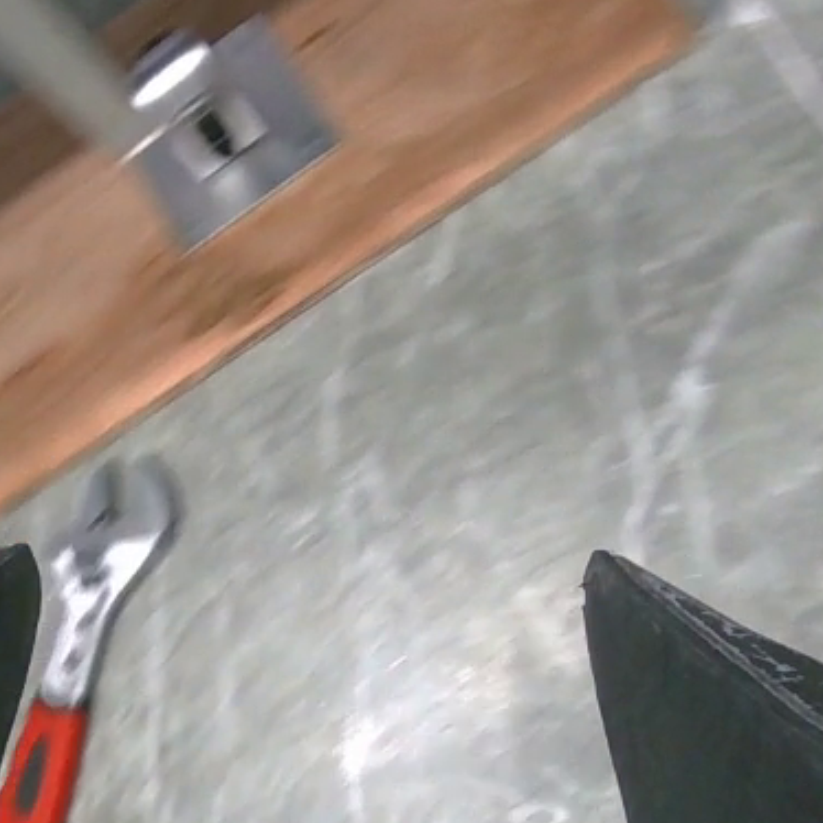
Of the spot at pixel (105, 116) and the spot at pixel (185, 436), the spot at pixel (105, 116) is higher.
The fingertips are 29.4cm off the floor.
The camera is 43.5cm above the floor.
